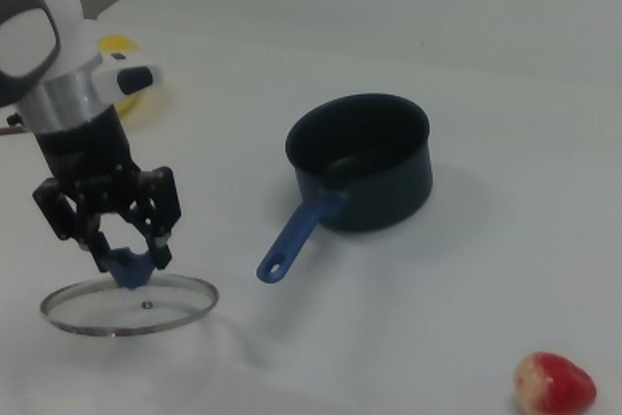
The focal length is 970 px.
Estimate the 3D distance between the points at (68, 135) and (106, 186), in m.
0.07
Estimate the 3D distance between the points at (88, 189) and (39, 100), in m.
0.12
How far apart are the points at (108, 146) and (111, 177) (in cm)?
3.6
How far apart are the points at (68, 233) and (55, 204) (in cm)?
3.2
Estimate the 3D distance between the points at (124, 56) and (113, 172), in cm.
10.8
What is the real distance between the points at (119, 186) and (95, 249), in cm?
8.9
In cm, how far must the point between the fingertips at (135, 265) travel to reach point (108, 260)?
3.0
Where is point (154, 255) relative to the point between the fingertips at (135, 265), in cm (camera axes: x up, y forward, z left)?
1.4, -2.7, -2.6
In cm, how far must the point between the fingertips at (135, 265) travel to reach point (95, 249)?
4.2
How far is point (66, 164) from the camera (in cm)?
88.1
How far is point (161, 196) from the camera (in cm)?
90.8
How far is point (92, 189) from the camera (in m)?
0.92
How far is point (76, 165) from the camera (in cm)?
88.1
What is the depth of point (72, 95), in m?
0.85
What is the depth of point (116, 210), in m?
0.92
